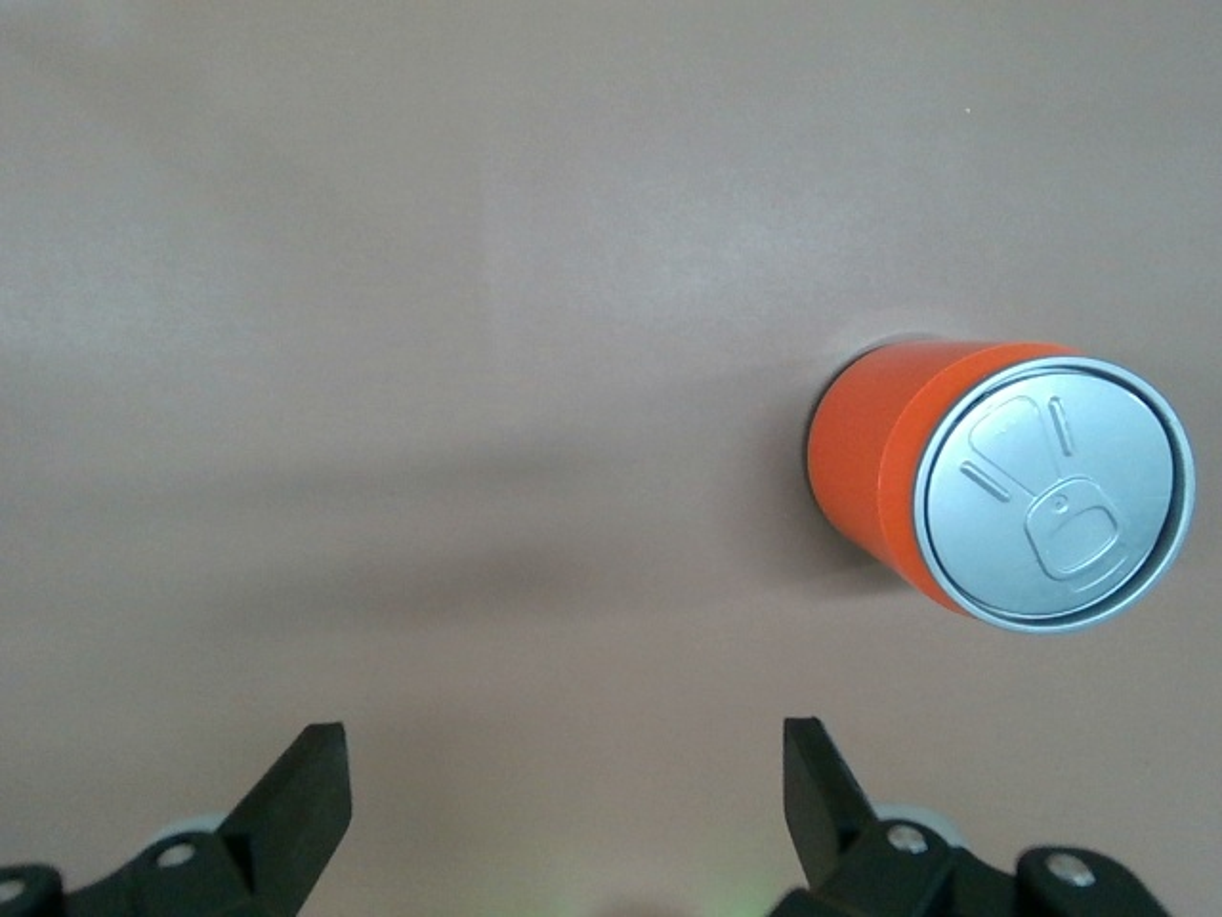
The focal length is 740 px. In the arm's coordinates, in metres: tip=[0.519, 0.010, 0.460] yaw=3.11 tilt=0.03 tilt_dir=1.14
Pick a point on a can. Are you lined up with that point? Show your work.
Can: at (1016, 476)
Spot straight below the gripper: (605, 450)
Offset right in the picture ≈ 0.241 m
Offset up in the picture ≈ 0.009 m, after correcting for the viewing angle (in raw pixels, the point is below the landing spot)
Picture right, in the arm's axes = (cos(yaw), sin(yaw)) = (cos(3.11), sin(3.11)) = (-1.000, 0.032)
Picture up, in the arm's axes = (-sin(yaw), cos(yaw)) = (-0.032, -1.000)
Move = offset right × picture right + offset up × picture up = 0.241 × (-1.000, 0.032) + 0.009 × (-0.032, -1.000) = (-0.241, -0.001) m
New position = tip + move = (0.519, 0.010) + (-0.241, -0.001) = (0.278, 0.009) m
Length of the move = √((-0.241)² + (-0.001)²) = 0.241 m
Lined up (within 0.02 m)? 0.241 ≥ 0.02, so no
